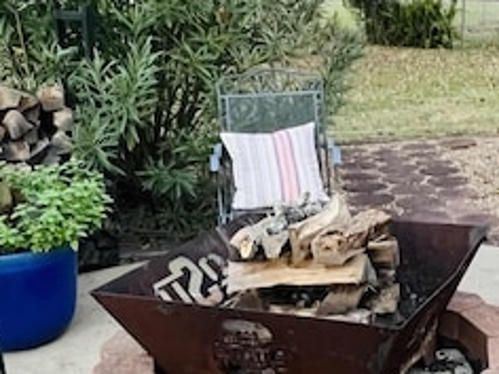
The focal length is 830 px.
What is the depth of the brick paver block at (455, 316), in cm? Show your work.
Edge pixels: (460, 291), (460, 342)
True size ≈ 17.8 cm
Size in pixels = 342 - 291 = 51 px
Depth = focal length × true size / size in pixels = 830 × 17.8 / 51 = 289.7 cm
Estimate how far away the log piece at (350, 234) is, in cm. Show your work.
Edge pixels: (311, 260), (390, 216)
True size ≈ 26.8 cm
Size in pixels = √((390 - 311)² + (260 - 216)²) = 90 px
Depth = focal length × true size / size in pixels = 830 × 26.8 / 90 = 247.2 cm
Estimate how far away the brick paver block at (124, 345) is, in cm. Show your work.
Edge pixels: (100, 351), (147, 354)
True size ≈ 15.5 cm
Size in pixels = √((147 - 100)² + (354 - 351)²) = 47 px
Depth = focal length × true size / size in pixels = 830 × 15.5 / 47 = 273.7 cm
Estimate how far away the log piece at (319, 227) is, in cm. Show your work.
Edge pixels: (290, 255), (346, 200)
True size ≈ 23.5 cm
Size in pixels = √((346 - 290)² + (255 - 200)²) = 78 px
Depth = focal length × true size / size in pixels = 830 × 23.5 / 78 = 250.1 cm
